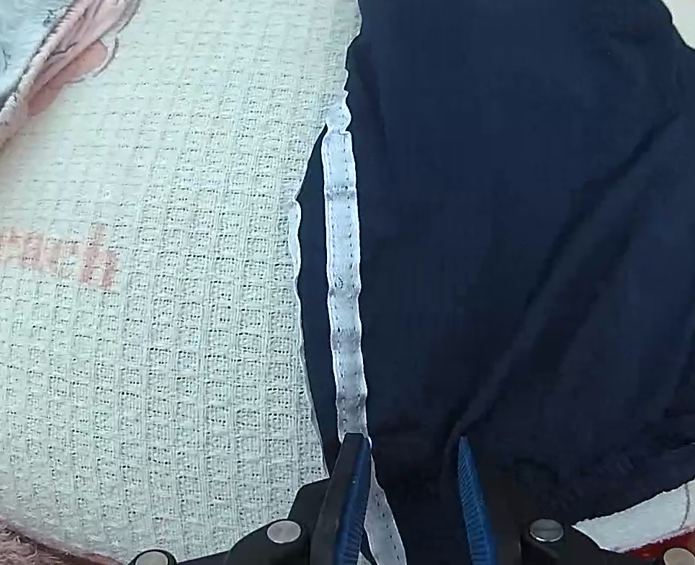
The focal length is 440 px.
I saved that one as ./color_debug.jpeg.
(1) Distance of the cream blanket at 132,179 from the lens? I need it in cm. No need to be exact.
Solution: 15 centimeters.
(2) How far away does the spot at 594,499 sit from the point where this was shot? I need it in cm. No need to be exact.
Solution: 12 centimeters.
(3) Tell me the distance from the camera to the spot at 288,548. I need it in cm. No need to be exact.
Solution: 7 centimeters.
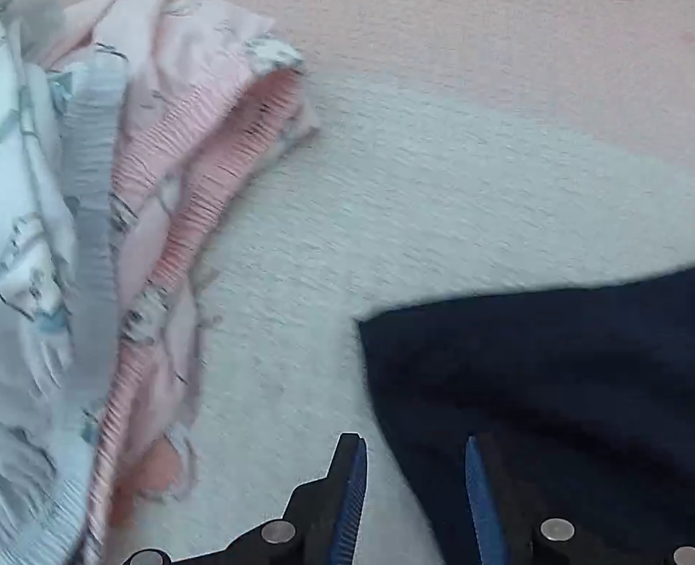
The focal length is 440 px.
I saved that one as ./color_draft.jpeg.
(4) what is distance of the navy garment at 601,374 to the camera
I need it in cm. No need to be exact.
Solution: 14 centimeters.
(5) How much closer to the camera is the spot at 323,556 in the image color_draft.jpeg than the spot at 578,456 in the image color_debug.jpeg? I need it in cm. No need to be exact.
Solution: 6 centimeters.
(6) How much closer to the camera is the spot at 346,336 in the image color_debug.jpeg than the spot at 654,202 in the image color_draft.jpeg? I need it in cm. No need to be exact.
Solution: 6 centimeters.
